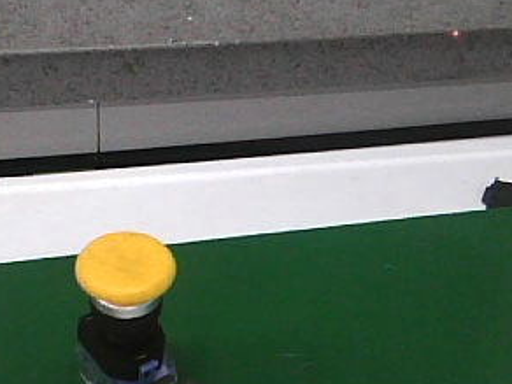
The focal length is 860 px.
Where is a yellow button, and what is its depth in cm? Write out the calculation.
Pixel: (125, 269)
Edges: (76, 269), (176, 269)
Size in pixels = 176 - 76 = 100 px
Physical size ≈ 3.6 cm
Distance from the camera = focal length × physical size / size in pixels = 860 × 3.6 / 100 = 31.0 cm
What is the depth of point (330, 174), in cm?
60.0
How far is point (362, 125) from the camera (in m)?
0.63
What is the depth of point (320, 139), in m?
0.63
